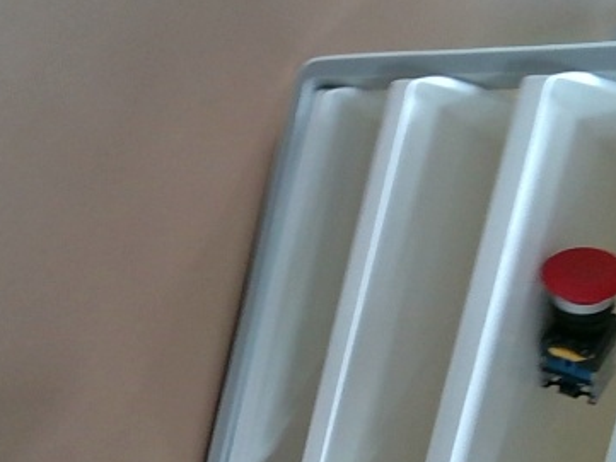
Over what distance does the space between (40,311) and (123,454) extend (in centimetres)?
10.1

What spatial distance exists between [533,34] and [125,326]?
0.462 meters

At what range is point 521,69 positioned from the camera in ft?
1.010

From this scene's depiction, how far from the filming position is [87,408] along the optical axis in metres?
0.326

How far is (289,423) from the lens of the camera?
40.2cm

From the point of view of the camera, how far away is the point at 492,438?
1.033 ft

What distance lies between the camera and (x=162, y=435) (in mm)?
366

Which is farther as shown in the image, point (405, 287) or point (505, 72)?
point (405, 287)

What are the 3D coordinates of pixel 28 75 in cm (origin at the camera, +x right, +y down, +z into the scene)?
(-11.9, -6.6, 28.0)

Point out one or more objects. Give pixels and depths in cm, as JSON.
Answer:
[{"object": "drawers", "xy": [372, 461], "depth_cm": 34.2}, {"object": "lowest drawer", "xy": [304, 343], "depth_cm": 40.0}]

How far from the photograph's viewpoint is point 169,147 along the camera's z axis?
340mm

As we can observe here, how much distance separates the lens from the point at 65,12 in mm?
288

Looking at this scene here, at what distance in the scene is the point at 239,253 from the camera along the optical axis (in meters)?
0.388

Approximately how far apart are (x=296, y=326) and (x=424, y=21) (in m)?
0.240

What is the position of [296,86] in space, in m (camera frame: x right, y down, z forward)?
(-0.008, -0.083, 0.392)

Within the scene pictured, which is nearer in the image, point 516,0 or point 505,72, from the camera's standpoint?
point 505,72

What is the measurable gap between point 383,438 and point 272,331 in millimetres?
90

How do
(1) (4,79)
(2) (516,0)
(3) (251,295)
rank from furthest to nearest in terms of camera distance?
1. (2) (516,0)
2. (3) (251,295)
3. (1) (4,79)
